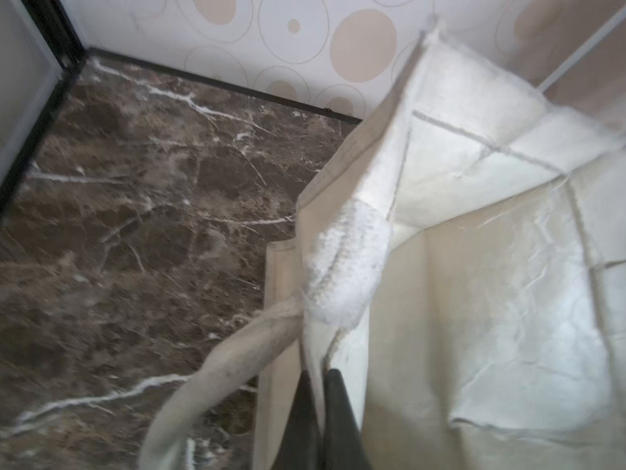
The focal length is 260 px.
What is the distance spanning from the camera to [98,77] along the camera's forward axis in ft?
1.25

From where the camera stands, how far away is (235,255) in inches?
13.38

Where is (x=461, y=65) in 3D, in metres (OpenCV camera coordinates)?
(0.053, -0.057, 0.093)

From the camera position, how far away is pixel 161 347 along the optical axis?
0.928 feet

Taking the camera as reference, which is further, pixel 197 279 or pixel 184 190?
pixel 184 190

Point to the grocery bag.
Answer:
[475,285]

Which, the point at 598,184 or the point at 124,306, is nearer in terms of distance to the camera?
the point at 598,184

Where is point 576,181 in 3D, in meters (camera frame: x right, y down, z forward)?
(0.151, -0.029, 0.147)

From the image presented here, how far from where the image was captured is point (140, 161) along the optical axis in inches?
13.88

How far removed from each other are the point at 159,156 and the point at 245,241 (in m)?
0.16

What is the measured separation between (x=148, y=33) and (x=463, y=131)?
49.1 centimetres

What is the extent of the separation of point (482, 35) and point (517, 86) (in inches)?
16.00

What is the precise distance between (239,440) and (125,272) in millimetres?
210

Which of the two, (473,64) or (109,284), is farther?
(109,284)

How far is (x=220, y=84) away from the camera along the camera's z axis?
442 millimetres

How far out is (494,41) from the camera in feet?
1.31

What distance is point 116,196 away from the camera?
0.33 meters

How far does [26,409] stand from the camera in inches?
9.44
